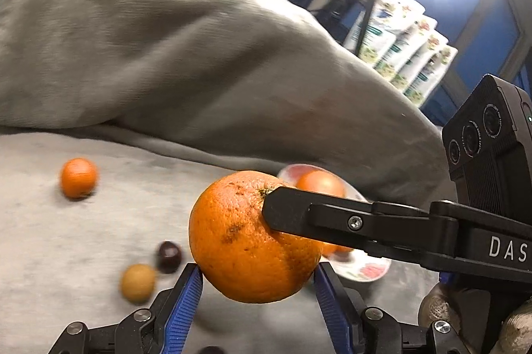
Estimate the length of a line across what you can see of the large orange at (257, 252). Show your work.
Real size ≈ 6.6 cm
Edge pixels: (216, 181), (284, 298)
Size in pixels = sqrt((284 - 216)^2 + (298 - 181)^2) = 135 px
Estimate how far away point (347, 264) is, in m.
0.26
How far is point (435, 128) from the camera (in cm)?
34.5
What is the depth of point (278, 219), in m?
0.10
